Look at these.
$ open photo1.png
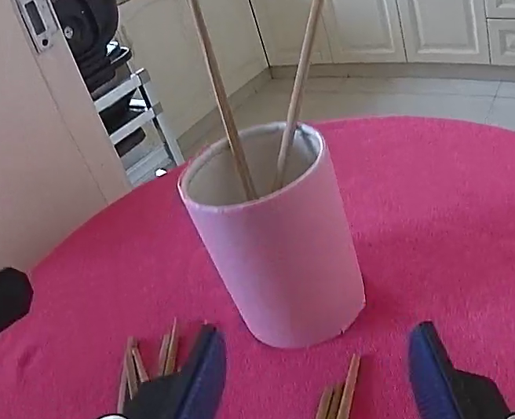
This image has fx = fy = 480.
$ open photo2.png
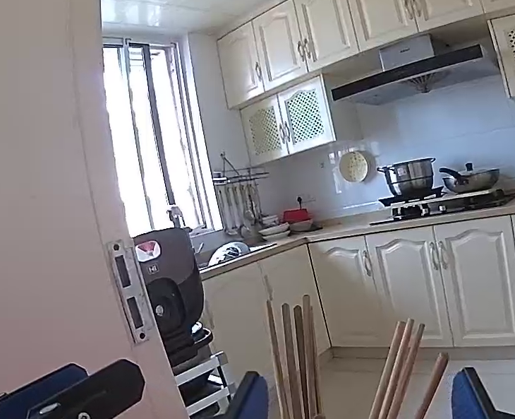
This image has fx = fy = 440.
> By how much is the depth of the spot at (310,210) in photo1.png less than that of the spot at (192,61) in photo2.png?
110.0 inches
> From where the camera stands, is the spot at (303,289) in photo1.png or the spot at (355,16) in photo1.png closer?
The spot at (303,289) in photo1.png
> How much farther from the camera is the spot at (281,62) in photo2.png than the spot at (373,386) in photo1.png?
100.8 inches
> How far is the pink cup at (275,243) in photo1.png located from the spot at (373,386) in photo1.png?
3.7 inches
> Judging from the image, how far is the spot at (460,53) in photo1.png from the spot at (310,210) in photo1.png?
82.5 inches
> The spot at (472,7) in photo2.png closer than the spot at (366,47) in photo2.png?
Yes
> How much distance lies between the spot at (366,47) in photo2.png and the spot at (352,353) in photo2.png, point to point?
72.7 inches
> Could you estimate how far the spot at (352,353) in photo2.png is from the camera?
100.4 inches
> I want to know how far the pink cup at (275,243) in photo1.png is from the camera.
9.3 inches
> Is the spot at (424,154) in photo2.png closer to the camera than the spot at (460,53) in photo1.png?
No
